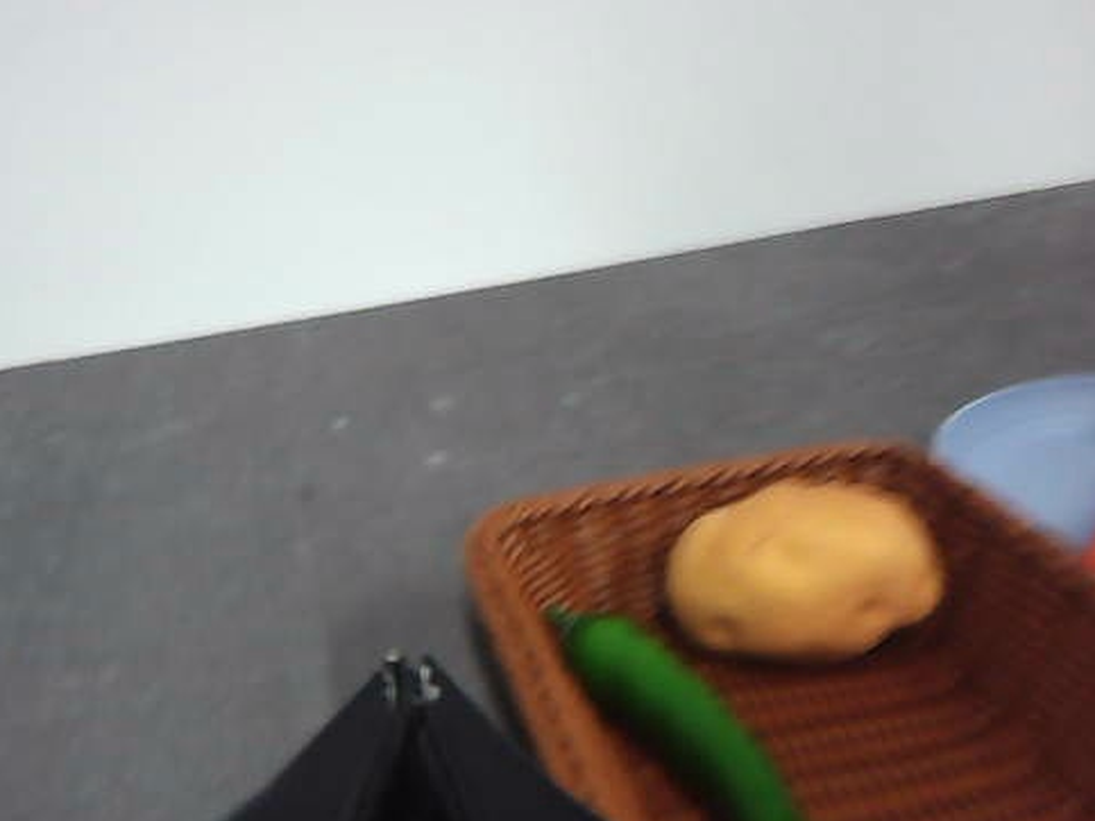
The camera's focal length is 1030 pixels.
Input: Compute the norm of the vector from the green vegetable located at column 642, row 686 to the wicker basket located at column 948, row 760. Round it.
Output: 10 cm or so.
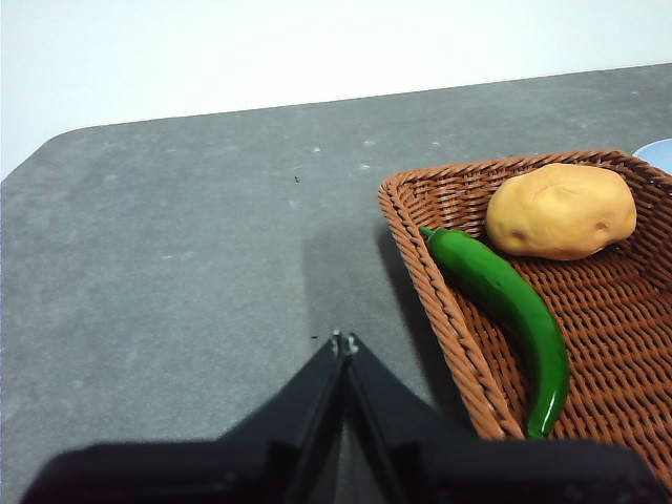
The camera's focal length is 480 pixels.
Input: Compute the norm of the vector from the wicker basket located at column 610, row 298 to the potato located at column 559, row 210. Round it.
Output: 6 cm or so.
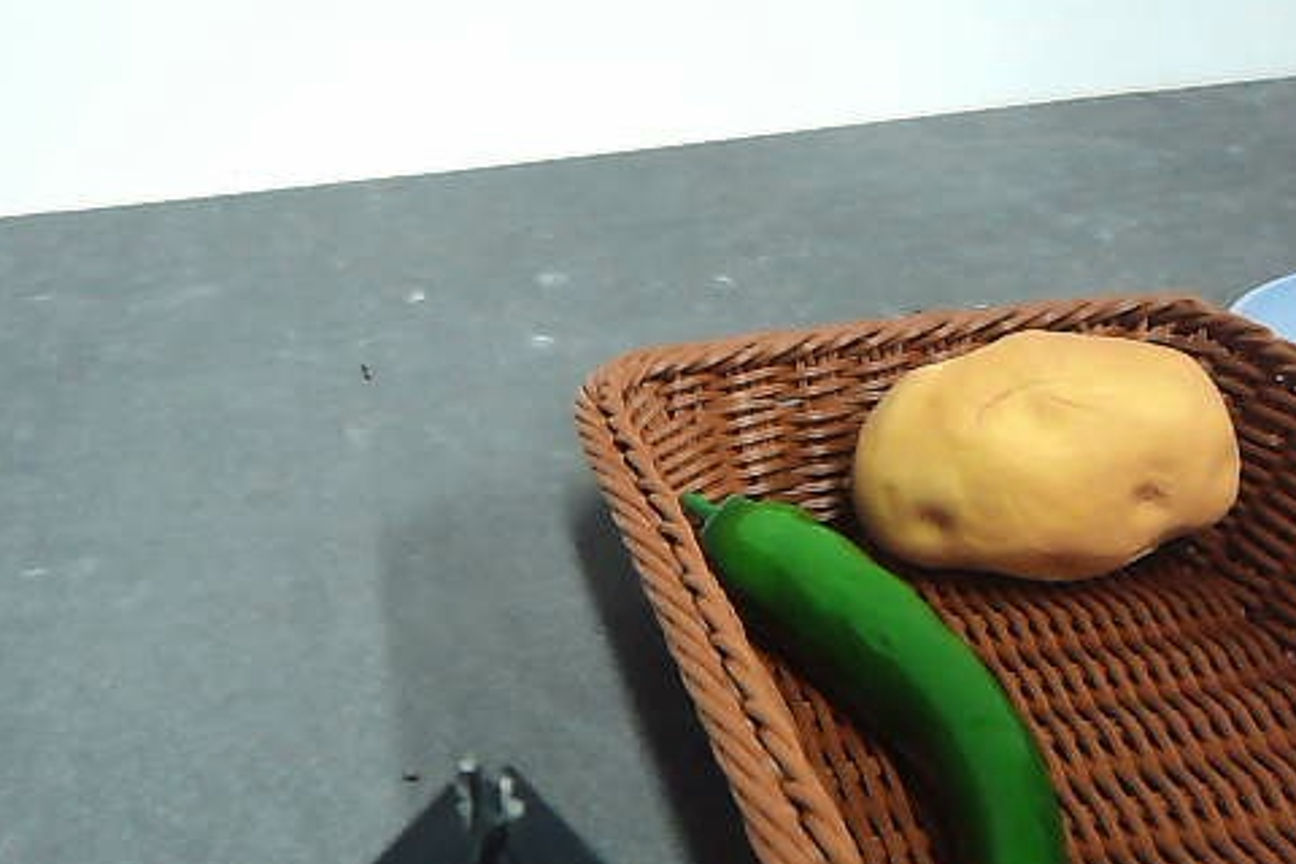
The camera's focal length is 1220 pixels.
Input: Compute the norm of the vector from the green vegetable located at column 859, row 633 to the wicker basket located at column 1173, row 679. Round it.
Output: 9 cm or so.
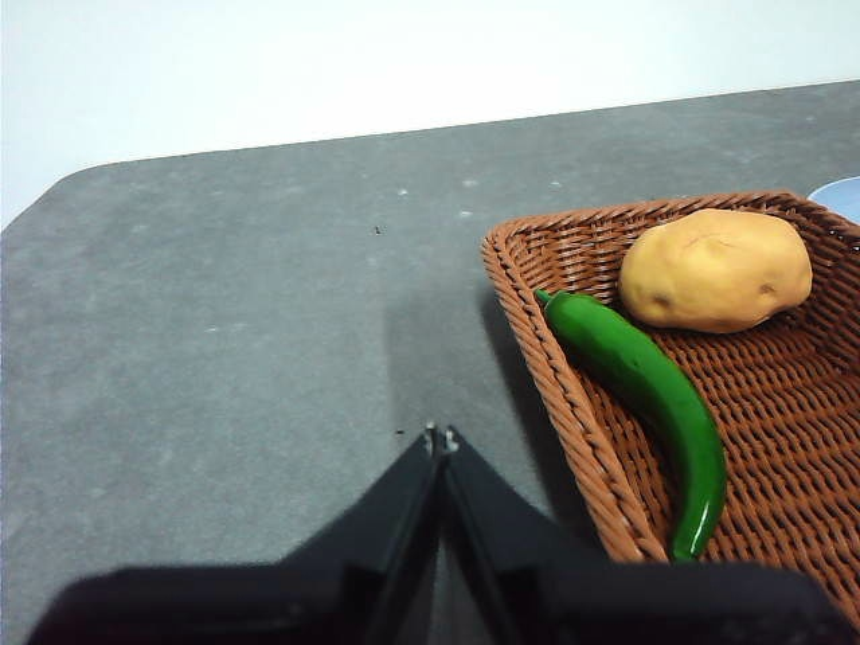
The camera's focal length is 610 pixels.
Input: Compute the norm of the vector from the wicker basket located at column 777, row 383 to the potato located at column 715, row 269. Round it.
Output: 6 cm or so.
